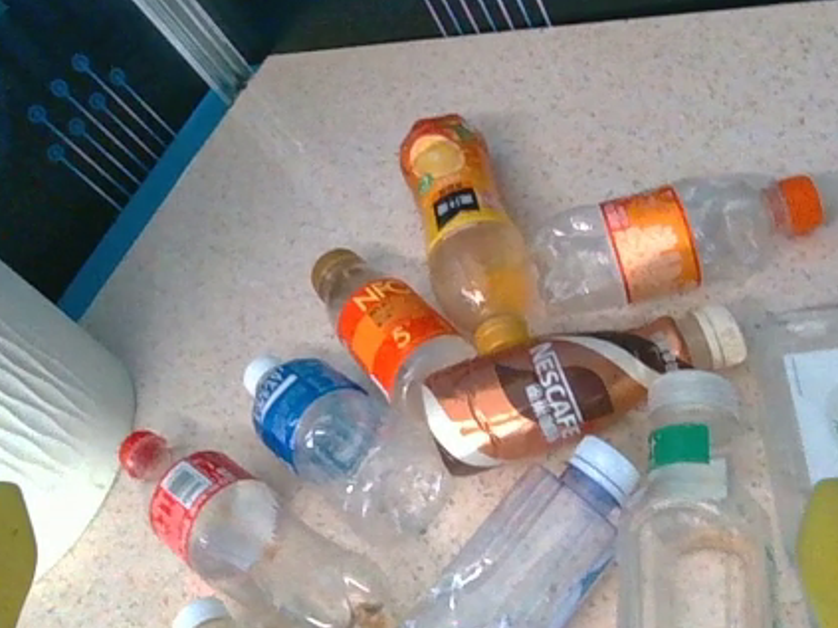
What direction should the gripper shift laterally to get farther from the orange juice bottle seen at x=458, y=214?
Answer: left
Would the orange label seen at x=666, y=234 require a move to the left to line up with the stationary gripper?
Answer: Yes.
